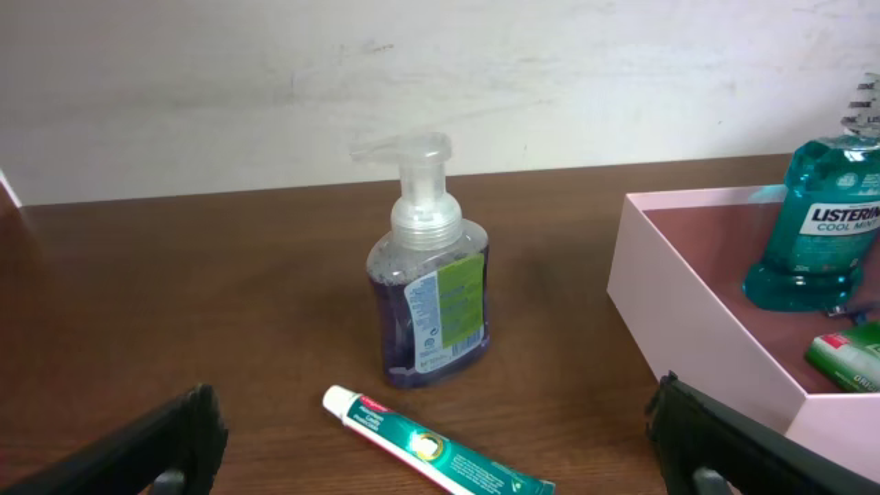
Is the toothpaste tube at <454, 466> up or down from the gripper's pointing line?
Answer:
down
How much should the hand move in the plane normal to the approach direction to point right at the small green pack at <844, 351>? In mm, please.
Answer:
255 to the right, then 109 down
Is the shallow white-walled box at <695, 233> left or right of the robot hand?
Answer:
right
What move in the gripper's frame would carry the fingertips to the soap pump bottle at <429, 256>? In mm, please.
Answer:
6 to the left, then 45 down, then 157 forward
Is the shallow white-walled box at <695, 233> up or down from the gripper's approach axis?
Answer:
down
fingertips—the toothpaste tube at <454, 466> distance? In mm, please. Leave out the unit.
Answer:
169
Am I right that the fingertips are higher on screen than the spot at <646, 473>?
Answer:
yes
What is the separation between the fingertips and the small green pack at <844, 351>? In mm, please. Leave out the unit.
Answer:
317
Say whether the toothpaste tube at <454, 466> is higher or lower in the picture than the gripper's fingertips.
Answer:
lower
